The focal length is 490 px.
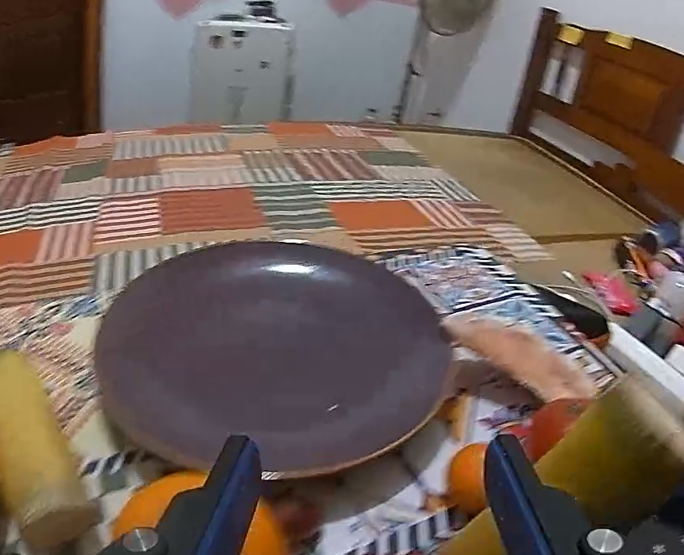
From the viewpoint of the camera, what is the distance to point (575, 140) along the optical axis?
1.493 m

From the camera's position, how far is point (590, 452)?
104 mm

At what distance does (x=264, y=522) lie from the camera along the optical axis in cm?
14.6

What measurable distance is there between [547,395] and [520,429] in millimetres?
25

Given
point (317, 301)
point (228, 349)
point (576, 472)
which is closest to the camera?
point (576, 472)

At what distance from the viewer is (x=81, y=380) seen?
244 mm

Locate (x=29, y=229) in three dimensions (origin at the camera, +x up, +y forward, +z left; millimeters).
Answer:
(96, 731, 551)

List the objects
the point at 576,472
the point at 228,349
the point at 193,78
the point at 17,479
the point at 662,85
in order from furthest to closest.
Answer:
1. the point at 193,78
2. the point at 662,85
3. the point at 228,349
4. the point at 17,479
5. the point at 576,472

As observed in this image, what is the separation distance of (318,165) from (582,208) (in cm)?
69.3

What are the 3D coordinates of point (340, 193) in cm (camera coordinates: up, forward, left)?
(17.1, 97.5, 0.3)

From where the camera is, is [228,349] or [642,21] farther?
[642,21]

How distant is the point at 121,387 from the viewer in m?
0.216

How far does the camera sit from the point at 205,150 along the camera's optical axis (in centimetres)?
111.0

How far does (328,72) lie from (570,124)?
1.146m

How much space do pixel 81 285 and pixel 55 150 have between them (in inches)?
25.88

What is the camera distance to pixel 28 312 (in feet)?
0.940

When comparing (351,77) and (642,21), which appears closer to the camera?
(642,21)

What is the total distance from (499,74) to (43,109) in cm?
227.7

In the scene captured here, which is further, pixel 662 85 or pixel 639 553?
pixel 662 85

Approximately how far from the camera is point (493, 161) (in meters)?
1.363

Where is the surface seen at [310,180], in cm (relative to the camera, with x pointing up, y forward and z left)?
(20.5, 101.4, 6.7)

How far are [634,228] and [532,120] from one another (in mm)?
706

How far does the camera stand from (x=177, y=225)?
0.785 metres
